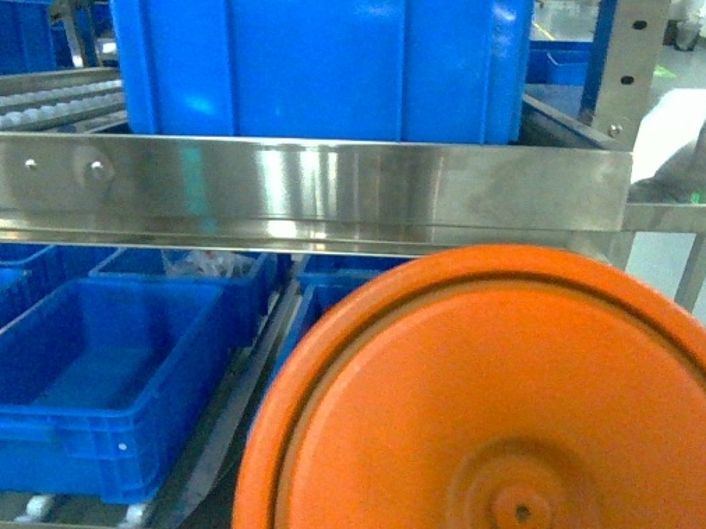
the surface at (275, 263) / the surface at (143, 120) distance: 90.9 cm.
camera proximity the surface at (105, 518) vs the surface at (143, 120): The surface at (143, 120).
the surface at (105, 518)–the surface at (49, 194) distance: 55.0 cm.
farther from viewpoint the surface at (373, 76) vs the surface at (275, 263): The surface at (275, 263).
camera depth of the surface at (141, 148): 46.6 cm.
the surface at (272, 328) z distance from camera: 127.1 cm.
the surface at (49, 194) distance from lens: 49.7 cm.
